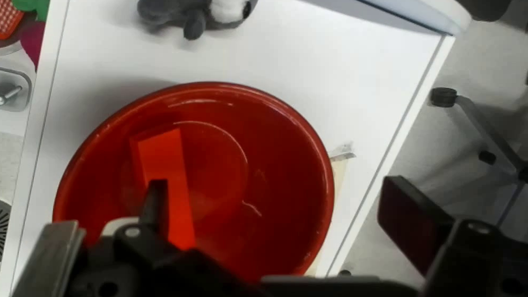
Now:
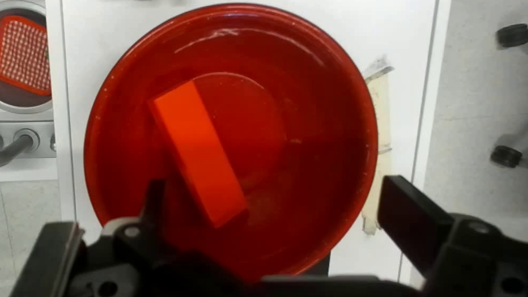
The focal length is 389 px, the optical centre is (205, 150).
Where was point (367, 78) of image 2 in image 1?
[331, 160]
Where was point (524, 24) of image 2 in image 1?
[454, 90]
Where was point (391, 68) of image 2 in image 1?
[353, 155]
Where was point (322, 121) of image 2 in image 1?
[284, 196]
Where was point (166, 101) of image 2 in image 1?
[148, 144]
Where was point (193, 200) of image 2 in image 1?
hidden
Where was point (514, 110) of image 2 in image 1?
[425, 160]
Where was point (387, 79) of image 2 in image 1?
[347, 164]
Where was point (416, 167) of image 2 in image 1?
[345, 240]
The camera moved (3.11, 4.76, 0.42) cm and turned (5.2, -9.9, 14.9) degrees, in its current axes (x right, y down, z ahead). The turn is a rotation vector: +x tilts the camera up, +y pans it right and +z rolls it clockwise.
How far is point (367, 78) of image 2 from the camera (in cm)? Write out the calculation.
Match in image 1: (331, 160)
Lens distortion: small
With the camera's turn undone = (331, 160) rotated by (-5.2, 9.9, -14.9) degrees = (413, 153)
Parallax in y = 153 - 78 = 75 px
Pixels from centre = 153 - 150 = 3 px
Depth = (focal length * move down - pixels from centre * move ahead) / parallax = (389 * 4.76 - 3 * 0.42) / 75 = (1851.64 - 1.26) / 75 = 1850.38 / 75 = 24.7 cm
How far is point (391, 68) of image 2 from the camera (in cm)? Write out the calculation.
Match in image 1: (353, 155)
Lens distortion: small
With the camera's turn undone = (353, 155) rotated by (-5.2, 9.9, -14.9) degrees = (436, 141)
Parallax in y = 141 - 68 = 73 px
Pixels from centre = 141 - 150 = -9 px
Depth = (focal length * move down - pixels from centre * move ahead) / parallax = (389 * 4.76 - (-9) * 0.42) / 73 = (1851.64 - (-3.78)) / 73 = 1855.42 / 73 = 25.4 cm
